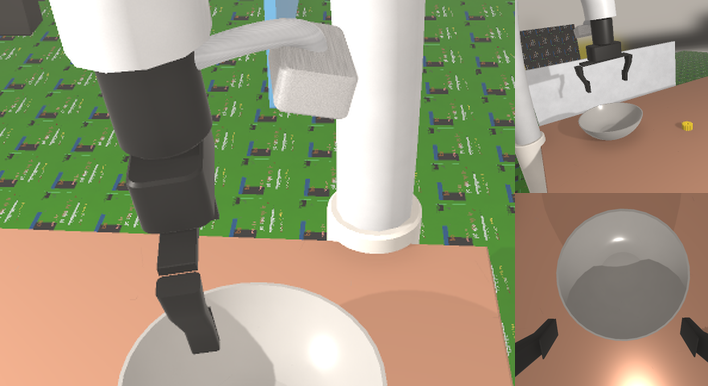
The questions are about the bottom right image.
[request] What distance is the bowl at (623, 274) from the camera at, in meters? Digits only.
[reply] 0.275
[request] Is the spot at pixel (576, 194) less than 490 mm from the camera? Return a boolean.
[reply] true
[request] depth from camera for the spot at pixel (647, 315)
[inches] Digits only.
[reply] 10.5
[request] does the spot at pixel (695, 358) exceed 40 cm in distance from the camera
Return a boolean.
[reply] false
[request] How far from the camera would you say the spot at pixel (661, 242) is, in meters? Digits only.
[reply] 0.235
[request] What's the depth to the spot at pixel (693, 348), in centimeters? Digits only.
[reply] 11.2
